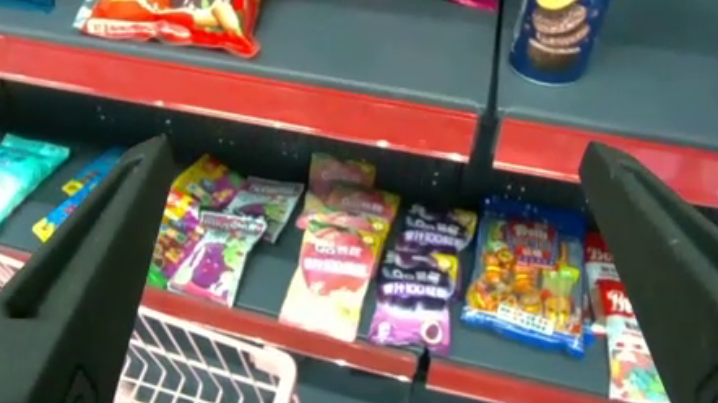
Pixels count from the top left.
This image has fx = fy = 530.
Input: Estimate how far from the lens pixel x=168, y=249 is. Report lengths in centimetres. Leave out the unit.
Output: 79.7
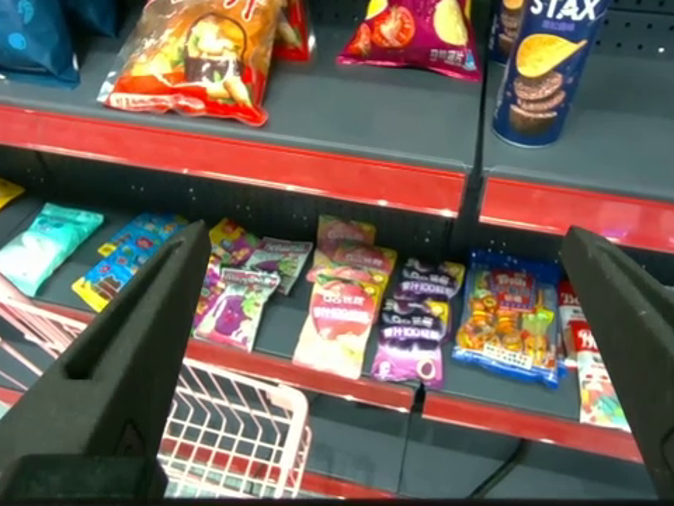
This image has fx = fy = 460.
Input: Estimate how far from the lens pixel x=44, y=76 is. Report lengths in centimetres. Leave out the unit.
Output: 53.8
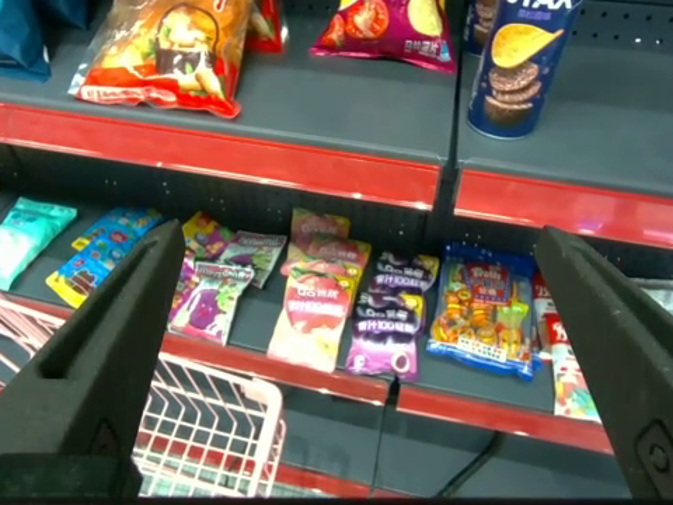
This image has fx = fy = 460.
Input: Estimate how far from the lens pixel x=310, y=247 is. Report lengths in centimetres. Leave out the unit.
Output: 85.8
